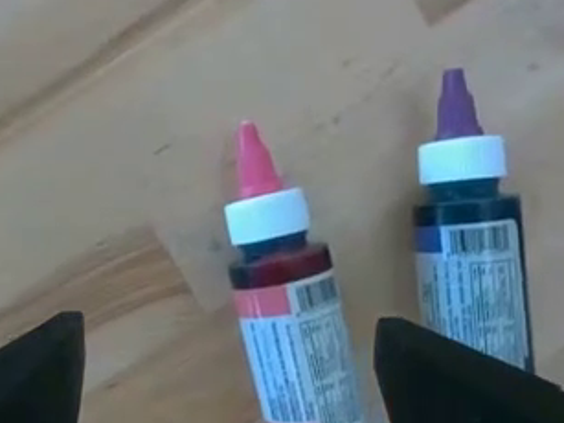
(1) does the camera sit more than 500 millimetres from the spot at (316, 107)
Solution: no
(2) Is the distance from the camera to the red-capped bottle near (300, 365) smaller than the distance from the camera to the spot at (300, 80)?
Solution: yes
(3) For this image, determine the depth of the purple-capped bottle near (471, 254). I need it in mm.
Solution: 204
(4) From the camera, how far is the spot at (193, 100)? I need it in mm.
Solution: 217
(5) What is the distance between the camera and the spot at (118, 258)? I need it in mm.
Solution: 210
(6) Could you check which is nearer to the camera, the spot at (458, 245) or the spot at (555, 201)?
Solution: spot at (458, 245)
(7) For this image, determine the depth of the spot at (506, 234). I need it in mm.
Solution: 205
